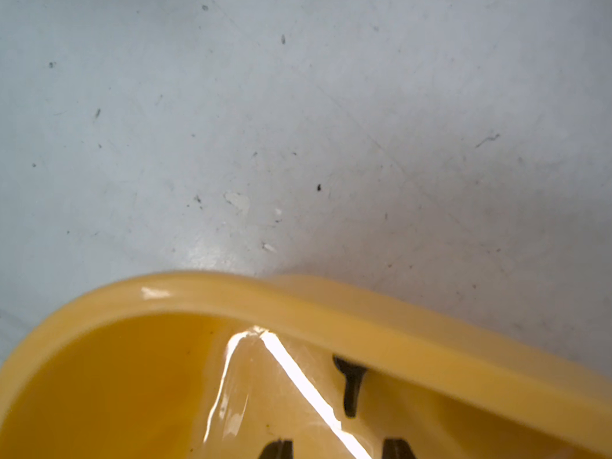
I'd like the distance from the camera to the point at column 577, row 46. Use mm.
95 millimetres
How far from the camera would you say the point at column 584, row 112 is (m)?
0.095 metres
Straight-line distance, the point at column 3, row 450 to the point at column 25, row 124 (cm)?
11.1 centimetres
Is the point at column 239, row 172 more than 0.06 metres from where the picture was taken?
yes
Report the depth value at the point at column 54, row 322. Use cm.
6.8 centimetres
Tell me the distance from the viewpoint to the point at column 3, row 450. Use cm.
7.4 centimetres
